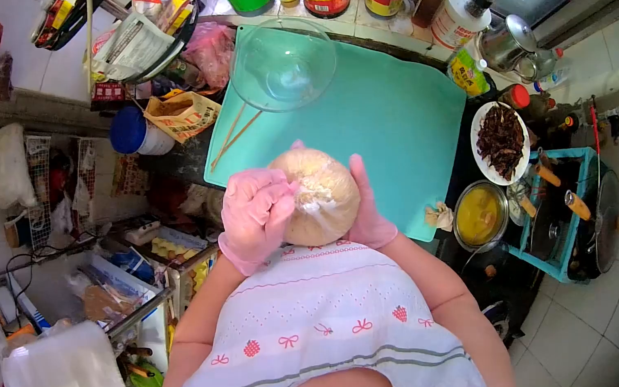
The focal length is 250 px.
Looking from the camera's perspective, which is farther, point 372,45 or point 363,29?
point 372,45

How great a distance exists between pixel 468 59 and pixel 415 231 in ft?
1.579

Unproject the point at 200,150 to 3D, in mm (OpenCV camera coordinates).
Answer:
(-326, -128, 696)

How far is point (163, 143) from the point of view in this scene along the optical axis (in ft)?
2.140

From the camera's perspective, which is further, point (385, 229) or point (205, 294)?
point (385, 229)

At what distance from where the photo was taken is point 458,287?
1.144 ft

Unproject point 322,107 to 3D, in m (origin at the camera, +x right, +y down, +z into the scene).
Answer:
(0.037, -0.230, 0.651)

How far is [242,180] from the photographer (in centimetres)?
27.5

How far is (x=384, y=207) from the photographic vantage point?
2.186ft

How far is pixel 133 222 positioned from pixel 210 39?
72.6cm

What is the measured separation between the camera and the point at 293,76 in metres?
0.644

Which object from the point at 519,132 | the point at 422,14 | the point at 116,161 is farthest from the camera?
the point at 116,161

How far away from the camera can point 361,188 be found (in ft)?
1.091

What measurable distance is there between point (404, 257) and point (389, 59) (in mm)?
541

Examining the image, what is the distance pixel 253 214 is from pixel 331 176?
0.334 feet

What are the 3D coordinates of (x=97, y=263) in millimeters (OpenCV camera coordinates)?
(-738, 255, 627)

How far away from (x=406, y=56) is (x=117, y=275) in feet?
3.724

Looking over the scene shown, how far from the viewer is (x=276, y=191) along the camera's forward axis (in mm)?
281

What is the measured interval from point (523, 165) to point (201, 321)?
83.3cm

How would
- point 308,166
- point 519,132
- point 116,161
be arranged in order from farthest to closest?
point 116,161 > point 519,132 > point 308,166

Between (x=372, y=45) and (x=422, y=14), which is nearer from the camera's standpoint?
(x=422, y=14)

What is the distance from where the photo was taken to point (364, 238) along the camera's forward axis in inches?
13.98

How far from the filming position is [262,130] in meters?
0.679
